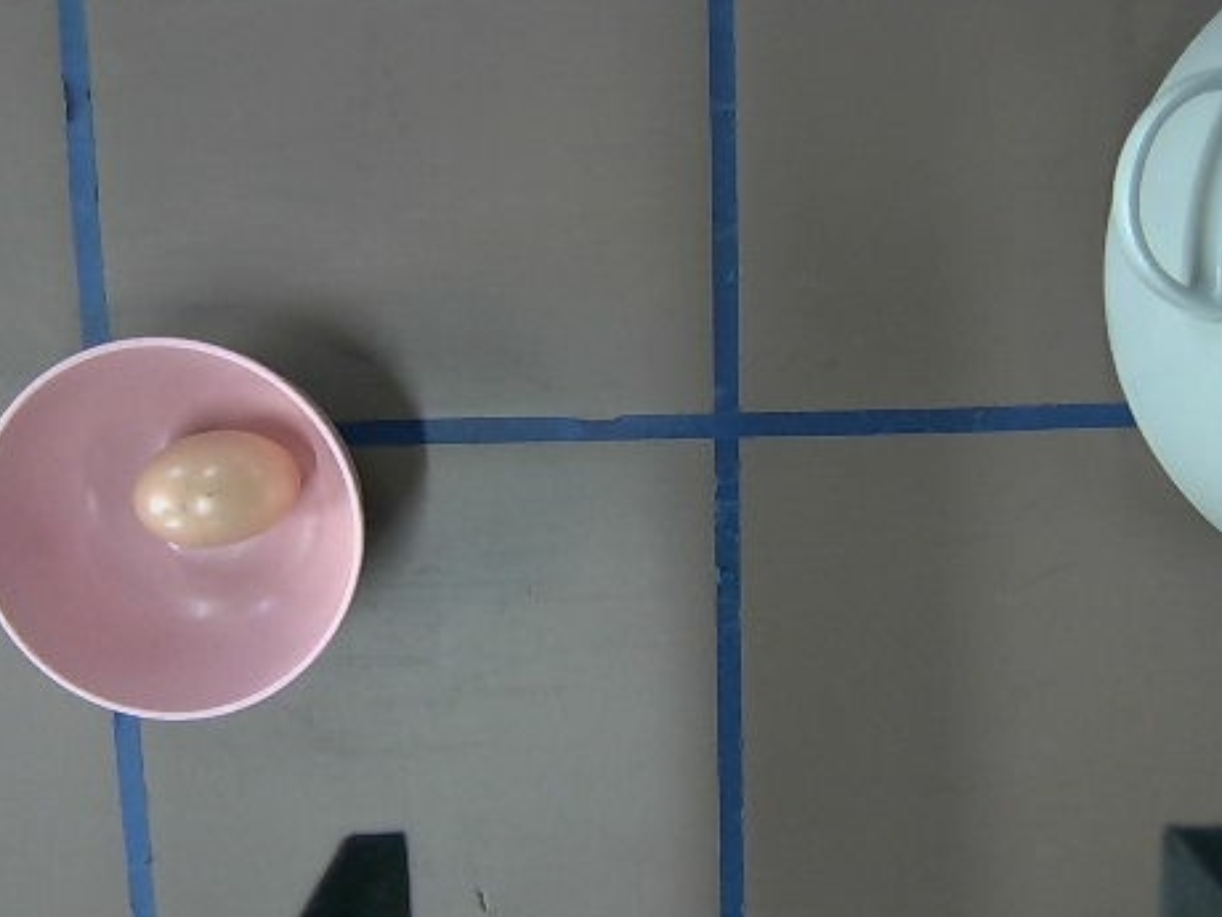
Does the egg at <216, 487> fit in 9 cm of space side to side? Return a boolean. True
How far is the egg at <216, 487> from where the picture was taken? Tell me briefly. The egg at <216, 487> sits 43.9 cm from the camera.
